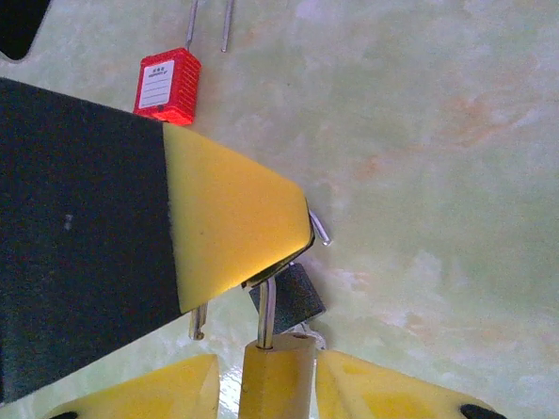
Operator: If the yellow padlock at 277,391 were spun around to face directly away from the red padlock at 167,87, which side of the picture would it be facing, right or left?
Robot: right
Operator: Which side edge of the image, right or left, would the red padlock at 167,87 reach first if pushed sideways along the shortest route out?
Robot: left
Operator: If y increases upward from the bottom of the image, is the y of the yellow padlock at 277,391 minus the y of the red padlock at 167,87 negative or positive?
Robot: negative
